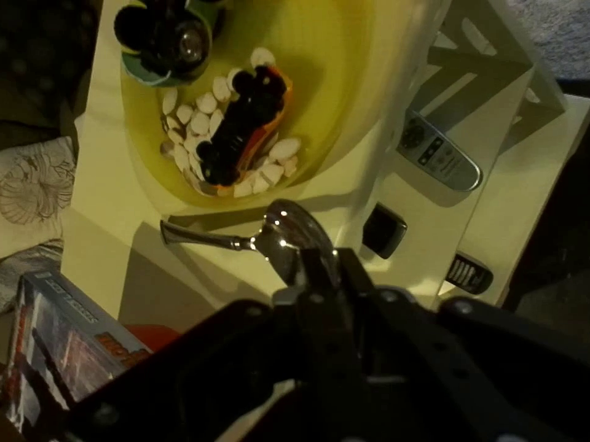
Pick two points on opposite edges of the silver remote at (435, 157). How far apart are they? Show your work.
True size ≈ 4.4 cm
Edges: (424, 171), (449, 140)
Size in pixels = sqrt((449 - 424)^2 + (171 - 140)^2) = 40 px
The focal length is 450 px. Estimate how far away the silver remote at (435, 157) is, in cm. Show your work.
Depth = focal length * true size / size in pixels = 450 * 4.4 / 40 = 49.5 cm
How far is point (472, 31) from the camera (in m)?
0.40
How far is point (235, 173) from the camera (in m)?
0.23
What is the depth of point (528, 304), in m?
0.83
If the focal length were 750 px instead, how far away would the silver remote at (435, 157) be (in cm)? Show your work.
Depth = focal length * true size / size in pixels = 750 * 4.4 / 40 = 82.5 cm
